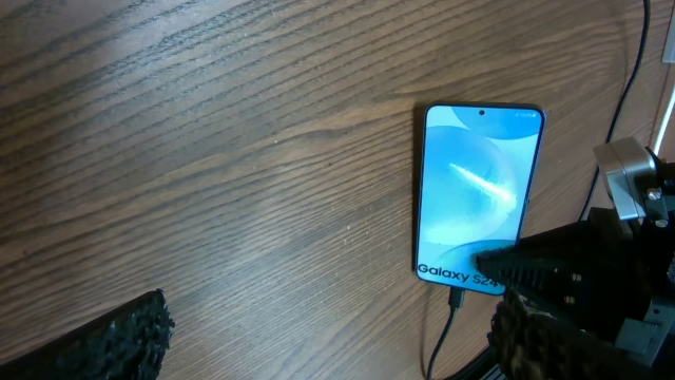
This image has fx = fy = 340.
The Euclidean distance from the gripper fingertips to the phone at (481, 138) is 18.2 centimetres.
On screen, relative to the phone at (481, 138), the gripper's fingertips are lower.
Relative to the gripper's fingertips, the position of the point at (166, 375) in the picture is lower.
